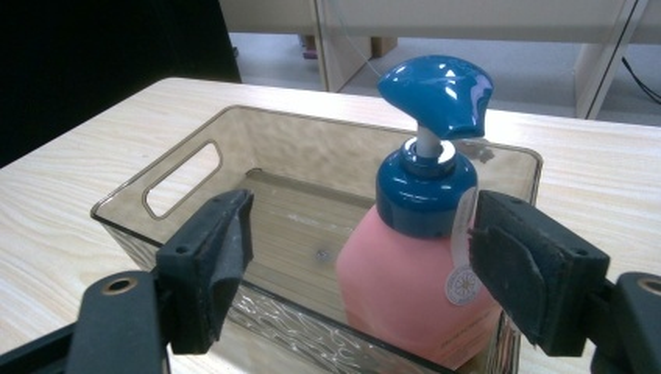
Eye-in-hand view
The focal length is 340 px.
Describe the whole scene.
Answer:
A pink bottle with a blue pump top stands in a see-through brownish bin on a light wood-grain table. Dark gripper fingers reach in from both sides of the view. Behind the table are pale panels and a grey floor.
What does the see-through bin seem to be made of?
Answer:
Clear tinted plastic
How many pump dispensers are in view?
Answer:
There is one pump dispenser.
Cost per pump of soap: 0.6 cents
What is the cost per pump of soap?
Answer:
0.6 cents
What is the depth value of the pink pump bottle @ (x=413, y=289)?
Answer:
13.1 centimetres
